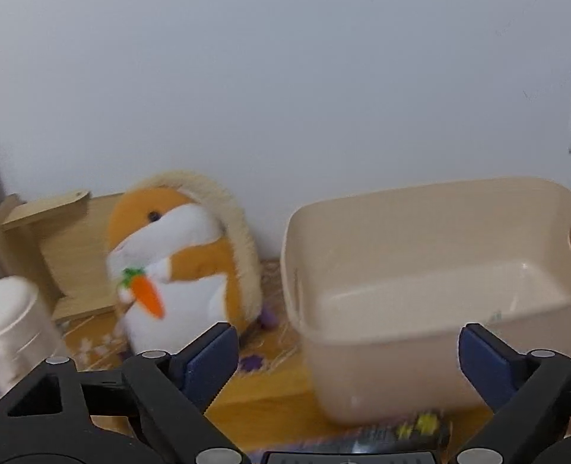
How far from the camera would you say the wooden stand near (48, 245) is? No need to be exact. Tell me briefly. It's about 51 cm away.
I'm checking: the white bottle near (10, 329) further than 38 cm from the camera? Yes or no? no
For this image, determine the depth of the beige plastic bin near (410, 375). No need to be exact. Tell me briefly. 29 cm, roughly.
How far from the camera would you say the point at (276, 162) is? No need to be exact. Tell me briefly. About 53 cm from the camera.
